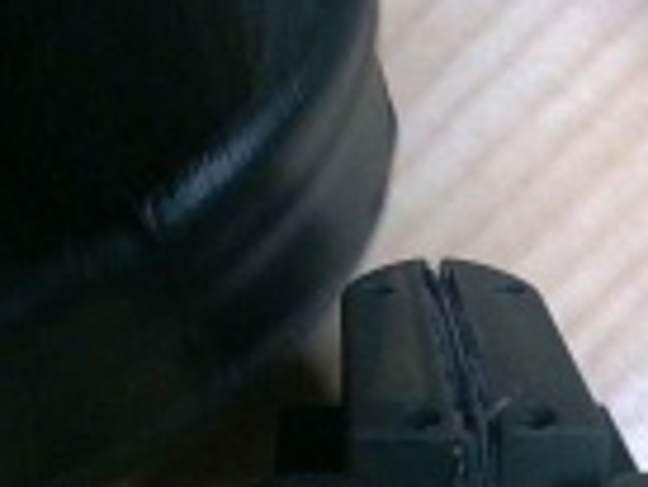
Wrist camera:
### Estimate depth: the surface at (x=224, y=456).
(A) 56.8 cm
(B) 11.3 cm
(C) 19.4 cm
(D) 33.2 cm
B

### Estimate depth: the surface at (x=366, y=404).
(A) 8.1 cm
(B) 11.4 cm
A

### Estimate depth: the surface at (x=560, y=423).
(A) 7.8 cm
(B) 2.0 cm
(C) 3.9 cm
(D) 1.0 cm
A

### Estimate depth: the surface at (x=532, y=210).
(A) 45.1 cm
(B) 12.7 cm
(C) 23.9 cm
B

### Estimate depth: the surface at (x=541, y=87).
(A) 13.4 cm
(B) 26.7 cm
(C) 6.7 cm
A

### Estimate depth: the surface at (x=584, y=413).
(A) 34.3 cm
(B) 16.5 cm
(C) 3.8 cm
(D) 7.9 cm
D

